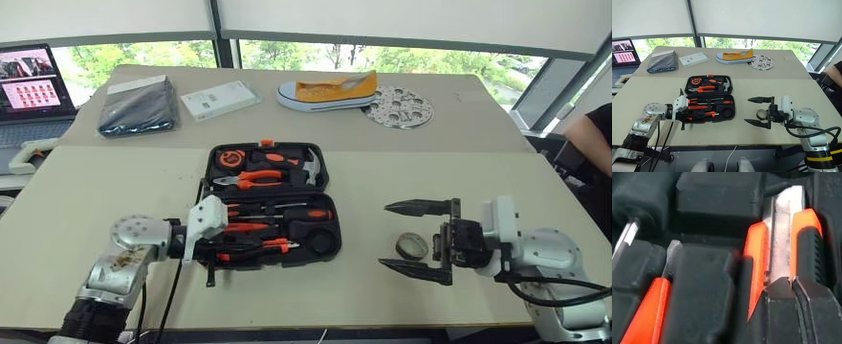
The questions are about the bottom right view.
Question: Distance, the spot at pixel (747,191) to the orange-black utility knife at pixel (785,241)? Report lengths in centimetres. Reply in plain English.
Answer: The spot at pixel (747,191) and the orange-black utility knife at pixel (785,241) are 3.1 centimetres apart.

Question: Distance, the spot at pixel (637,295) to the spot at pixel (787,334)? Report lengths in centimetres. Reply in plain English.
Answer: The spot at pixel (637,295) and the spot at pixel (787,334) are 6.9 centimetres apart.

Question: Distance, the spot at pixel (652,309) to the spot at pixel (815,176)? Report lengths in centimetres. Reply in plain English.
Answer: The spot at pixel (652,309) and the spot at pixel (815,176) are 9.0 centimetres apart.

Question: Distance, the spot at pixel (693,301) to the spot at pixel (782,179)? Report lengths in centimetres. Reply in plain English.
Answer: The spot at pixel (693,301) and the spot at pixel (782,179) are 7.6 centimetres apart.

